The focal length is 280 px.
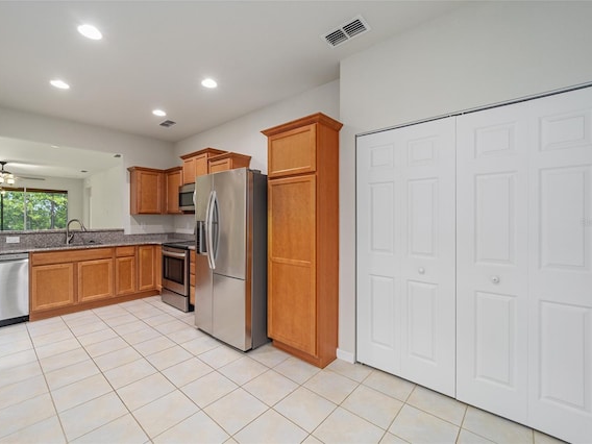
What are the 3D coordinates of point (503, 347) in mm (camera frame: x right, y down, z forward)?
(1412, 857, 1970)

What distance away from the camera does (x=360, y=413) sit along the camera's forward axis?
6.50ft

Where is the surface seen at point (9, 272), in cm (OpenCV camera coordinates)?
(-365, 64, 341)

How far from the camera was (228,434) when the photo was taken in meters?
1.75

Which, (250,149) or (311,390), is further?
(250,149)

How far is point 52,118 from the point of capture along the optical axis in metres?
4.18

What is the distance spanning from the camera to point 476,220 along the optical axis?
2068 millimetres

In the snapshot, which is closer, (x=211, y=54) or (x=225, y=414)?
(x=225, y=414)

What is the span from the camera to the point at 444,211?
2204mm

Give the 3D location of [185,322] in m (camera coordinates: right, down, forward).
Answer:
(-1.48, 1.34, 3.65)

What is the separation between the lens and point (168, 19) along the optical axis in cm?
221

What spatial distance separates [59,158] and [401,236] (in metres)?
6.60

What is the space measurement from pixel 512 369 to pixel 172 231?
559cm

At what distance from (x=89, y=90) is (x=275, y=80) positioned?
231 centimetres

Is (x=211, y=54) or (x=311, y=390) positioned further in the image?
(x=211, y=54)

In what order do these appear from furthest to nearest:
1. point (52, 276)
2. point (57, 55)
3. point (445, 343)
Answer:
point (52, 276) > point (57, 55) > point (445, 343)

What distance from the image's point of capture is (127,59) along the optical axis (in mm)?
2738

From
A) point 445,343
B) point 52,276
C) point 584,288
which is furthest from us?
point 52,276

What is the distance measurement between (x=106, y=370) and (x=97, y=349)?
1.77 ft

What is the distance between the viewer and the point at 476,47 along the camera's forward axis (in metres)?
2.08

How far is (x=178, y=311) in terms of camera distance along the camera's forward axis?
4138mm

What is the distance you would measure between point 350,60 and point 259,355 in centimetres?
305

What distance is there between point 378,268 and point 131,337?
286cm
